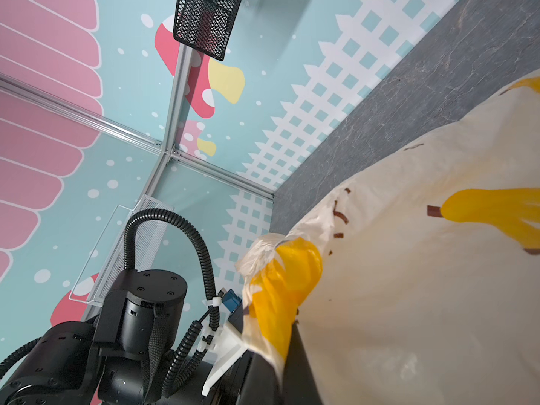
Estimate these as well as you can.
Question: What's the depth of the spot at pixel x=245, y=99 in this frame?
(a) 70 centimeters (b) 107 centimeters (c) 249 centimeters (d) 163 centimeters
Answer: a

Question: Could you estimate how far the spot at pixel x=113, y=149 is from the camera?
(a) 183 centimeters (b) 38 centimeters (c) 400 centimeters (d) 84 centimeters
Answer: d

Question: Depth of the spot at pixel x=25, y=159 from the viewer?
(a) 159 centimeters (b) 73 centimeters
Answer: b

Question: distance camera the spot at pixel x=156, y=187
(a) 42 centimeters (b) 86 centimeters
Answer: b

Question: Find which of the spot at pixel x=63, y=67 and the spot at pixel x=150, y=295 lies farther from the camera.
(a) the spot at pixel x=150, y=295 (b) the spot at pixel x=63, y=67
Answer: b

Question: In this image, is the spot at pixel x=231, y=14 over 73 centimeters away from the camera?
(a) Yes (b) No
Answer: b

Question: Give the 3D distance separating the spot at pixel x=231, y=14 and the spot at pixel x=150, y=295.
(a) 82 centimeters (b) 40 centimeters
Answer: b

